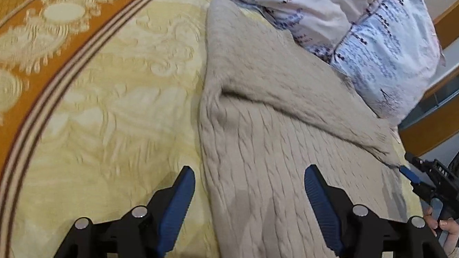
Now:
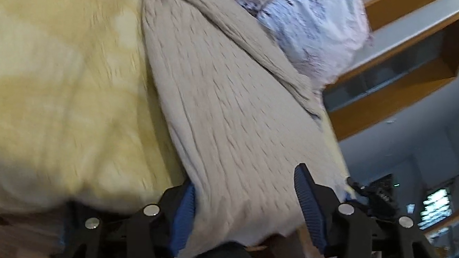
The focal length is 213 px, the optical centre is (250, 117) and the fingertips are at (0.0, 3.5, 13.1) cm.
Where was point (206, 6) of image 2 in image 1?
[278, 99]
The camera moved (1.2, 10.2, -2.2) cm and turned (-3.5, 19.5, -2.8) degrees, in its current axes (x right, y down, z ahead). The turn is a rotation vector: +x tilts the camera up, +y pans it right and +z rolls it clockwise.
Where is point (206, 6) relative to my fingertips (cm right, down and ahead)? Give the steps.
In image 1: (278, 99)
Lens distortion: too large to triangulate
Estimated depth ~ 22.9 cm
Right of the camera ~ -5.4 cm
Down from the camera ~ -13.5 cm
Offset = (right, down, depth) - fingertips = (-5.4, -13.5, 22.9) - (0.0, 3.5, 13.1) = (-5.4, -17.0, 9.8) cm
Is that point where the fingertips would close? no
